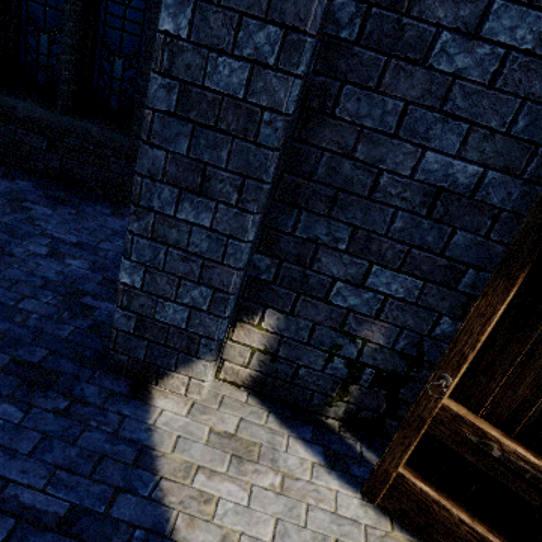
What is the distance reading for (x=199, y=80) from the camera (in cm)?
268

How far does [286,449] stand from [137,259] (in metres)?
1.68

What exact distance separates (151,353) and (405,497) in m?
1.95

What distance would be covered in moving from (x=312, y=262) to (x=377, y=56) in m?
1.24

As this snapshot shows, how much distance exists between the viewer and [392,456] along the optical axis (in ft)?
9.65

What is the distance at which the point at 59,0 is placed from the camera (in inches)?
239

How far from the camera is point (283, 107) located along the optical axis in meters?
2.67

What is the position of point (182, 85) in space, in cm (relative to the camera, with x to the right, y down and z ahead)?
(-48, -98, 270)

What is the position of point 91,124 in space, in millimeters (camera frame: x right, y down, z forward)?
(-2260, -1795, 6127)

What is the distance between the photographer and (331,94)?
290cm

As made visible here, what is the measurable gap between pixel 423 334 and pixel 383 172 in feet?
3.79

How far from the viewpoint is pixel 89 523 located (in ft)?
7.79

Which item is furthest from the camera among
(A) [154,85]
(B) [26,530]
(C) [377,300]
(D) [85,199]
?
(D) [85,199]

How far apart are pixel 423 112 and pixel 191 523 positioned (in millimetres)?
2659

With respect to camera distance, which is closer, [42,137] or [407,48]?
[407,48]

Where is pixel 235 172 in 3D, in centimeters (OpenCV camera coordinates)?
(-21, -55, 283)

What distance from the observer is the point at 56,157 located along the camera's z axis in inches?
253

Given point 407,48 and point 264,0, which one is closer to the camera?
point 264,0

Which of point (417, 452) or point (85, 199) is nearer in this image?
point (417, 452)

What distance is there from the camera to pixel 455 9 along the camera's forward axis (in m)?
2.69

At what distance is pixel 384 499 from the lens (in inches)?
119

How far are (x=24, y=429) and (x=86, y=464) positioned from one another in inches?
18.0

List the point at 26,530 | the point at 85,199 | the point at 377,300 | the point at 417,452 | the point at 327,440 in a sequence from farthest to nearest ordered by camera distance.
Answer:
1. the point at 85,199
2. the point at 327,440
3. the point at 377,300
4. the point at 417,452
5. the point at 26,530
